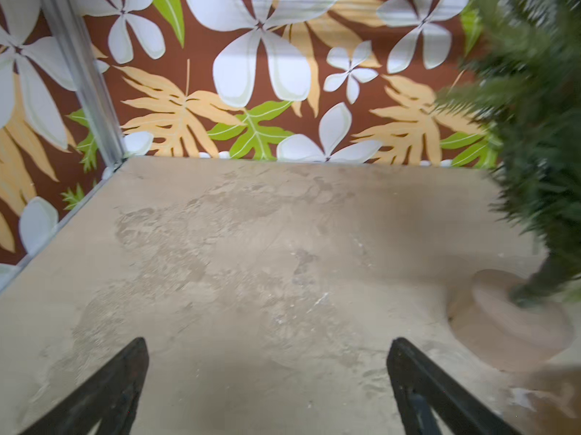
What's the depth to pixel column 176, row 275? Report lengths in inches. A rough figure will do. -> 11 in
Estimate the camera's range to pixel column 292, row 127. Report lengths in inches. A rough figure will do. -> 20 in
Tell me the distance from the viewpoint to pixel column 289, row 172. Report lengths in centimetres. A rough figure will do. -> 48 cm
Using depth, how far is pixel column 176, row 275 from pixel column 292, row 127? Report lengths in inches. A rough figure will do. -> 14 in
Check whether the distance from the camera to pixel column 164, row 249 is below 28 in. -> yes
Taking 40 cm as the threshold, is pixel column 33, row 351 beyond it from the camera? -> no
